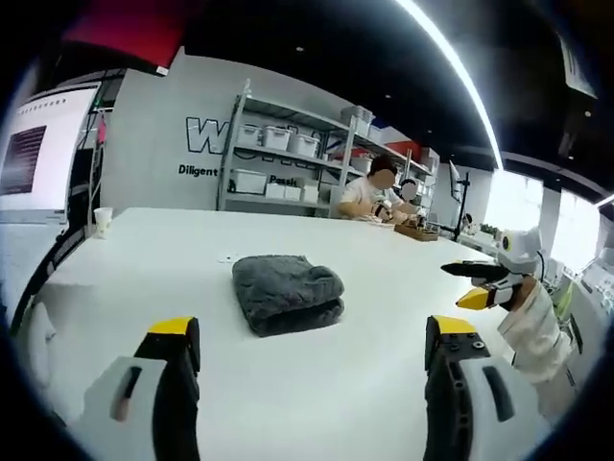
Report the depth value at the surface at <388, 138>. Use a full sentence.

The photo places the surface at <388, 138> at a depth of 400 centimeters.

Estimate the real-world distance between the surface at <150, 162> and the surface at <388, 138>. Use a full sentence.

Taking depth into account, the surface at <150, 162> and the surface at <388, 138> are 448 centimeters apart.

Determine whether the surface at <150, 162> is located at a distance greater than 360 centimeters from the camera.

no

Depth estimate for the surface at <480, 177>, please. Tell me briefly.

The surface at <480, 177> is at a depth of 429 centimeters.

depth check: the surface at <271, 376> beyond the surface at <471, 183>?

no

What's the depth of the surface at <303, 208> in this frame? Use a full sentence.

The distance between the lens and the surface at <303, 208> is 322 centimeters.

